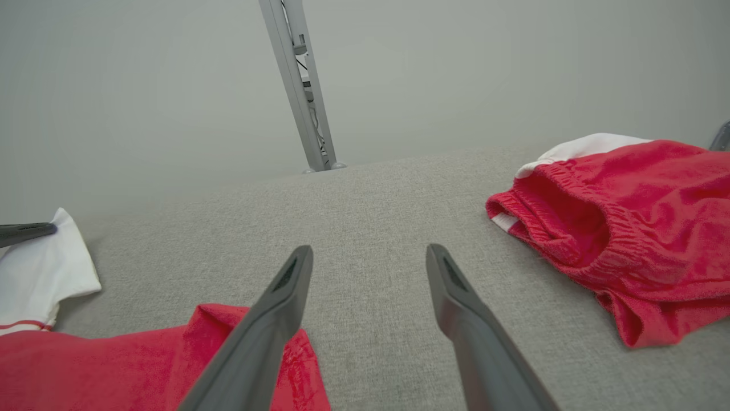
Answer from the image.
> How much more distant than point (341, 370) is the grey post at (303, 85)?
427mm.
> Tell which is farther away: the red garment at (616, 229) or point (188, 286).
Point (188, 286).
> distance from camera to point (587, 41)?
536mm.
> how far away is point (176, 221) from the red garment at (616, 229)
379mm.
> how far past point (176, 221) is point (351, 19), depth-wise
199mm.
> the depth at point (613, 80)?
581mm.
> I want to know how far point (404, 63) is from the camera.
557mm.
